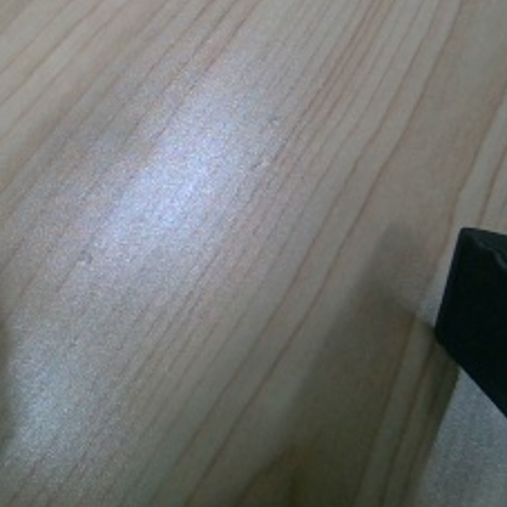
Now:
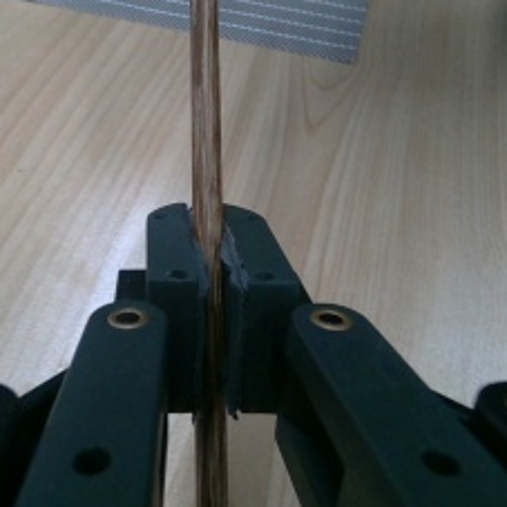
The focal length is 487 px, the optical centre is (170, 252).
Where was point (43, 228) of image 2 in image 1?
[91, 61]
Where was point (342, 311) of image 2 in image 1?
on the gripper
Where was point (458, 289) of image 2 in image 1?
out of view
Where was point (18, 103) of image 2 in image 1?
out of view
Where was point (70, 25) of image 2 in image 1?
out of view
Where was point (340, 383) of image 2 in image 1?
on the gripper
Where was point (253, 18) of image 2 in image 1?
out of view
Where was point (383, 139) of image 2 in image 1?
out of view
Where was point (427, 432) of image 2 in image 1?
on the gripper
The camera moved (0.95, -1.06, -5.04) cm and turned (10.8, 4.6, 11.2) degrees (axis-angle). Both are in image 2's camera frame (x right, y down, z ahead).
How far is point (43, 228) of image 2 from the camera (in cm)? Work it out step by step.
Match in image 1: (91, 61)
Lens distortion: small
Corrected for the turn = (91, 61) rotated by (-10.8, -4.6, -11.2) degrees = (29, 179)
Disparity in y = 179 − 228 = -49 px
Pixels from centre = 179 − 252 = -73 px
Depth = (focal length × move down − pixels from centre × move ahead) ÷ disparity = (487 × (-1.06) − (-73) × (-5.04)) ÷ (-49) = (-516.22 − 367.92) ÷ (-49) = -884.14 ÷ (-49) = 18.0 cm
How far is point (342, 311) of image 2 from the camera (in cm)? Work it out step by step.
Match in image 1: it moves with the camera, so can't triangulate
Estimated depth ≈ 7.8 cm
